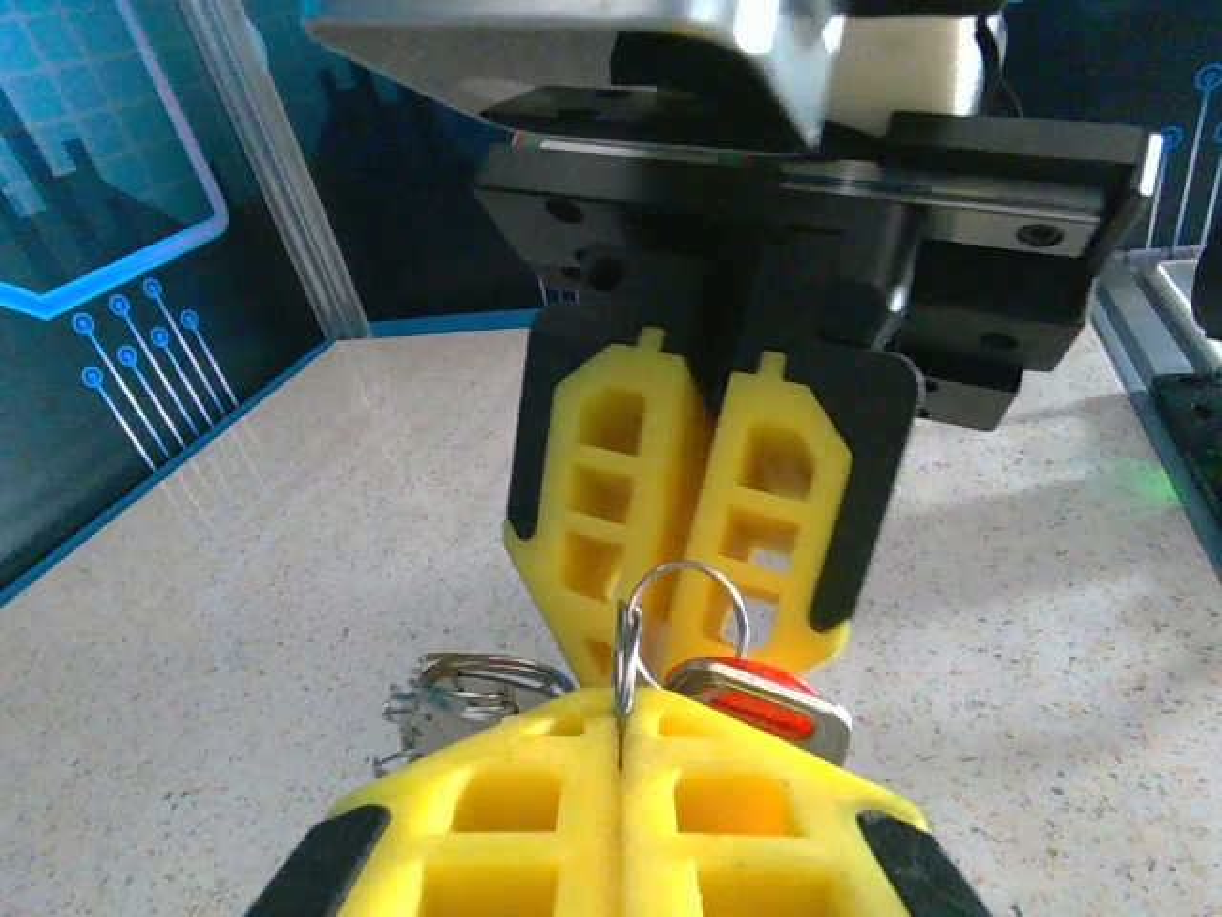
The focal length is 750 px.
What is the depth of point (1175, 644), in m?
0.298
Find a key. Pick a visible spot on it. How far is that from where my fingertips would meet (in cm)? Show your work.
Where the fingertips would meet: at (621, 730), depth ≈ 9.3 cm
Key: at (760, 696), depth ≈ 10.0 cm
Ahead = object depth - fingertip depth = 10.0 - 9.3 = 0.7 cm
Right of the fingertips ≈ 1.9 cm
Down from the fingertips ≈ -0.2 cm
Distance = √(ahead² + right² + down²) = √(0.7² + 1.9² + (-0.2)²) = 2.0 cm
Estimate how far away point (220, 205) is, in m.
0.721
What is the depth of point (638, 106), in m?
0.075
